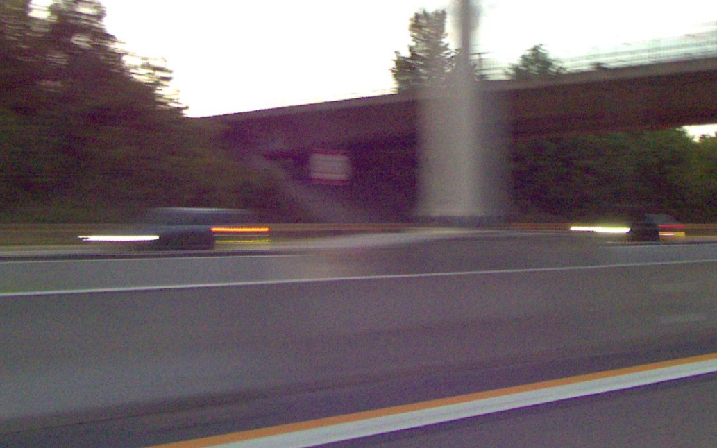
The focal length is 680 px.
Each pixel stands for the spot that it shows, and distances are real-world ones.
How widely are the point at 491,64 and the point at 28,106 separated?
1169 inches

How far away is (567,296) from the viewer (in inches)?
284

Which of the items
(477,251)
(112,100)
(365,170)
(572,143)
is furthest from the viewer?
(572,143)

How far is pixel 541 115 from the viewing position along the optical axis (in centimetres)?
3401

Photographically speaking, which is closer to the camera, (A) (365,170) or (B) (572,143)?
(A) (365,170)

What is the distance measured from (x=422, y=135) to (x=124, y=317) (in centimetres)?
4063

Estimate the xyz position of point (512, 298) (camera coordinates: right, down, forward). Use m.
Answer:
(1.51, 0.70, 6.79)

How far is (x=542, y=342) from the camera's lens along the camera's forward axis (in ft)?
22.2

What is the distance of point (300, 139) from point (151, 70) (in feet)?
30.8

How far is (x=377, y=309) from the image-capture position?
5.95 m

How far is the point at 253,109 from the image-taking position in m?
40.6

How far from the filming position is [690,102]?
2948 cm

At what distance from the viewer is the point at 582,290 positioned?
7.36 meters

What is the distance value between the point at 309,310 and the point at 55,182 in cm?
2951

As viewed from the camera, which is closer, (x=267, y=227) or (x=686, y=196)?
(x=267, y=227)

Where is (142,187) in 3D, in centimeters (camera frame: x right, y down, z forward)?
(-1102, -179, 3455)

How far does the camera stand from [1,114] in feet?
105

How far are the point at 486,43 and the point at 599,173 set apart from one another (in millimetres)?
43060

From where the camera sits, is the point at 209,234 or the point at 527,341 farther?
the point at 209,234

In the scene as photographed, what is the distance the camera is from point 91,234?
30.1m

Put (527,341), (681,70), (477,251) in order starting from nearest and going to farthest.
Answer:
(527,341)
(477,251)
(681,70)

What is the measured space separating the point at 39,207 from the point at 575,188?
34906 millimetres

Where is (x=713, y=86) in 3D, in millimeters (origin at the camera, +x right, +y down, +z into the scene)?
(14917, -5564, 28974)
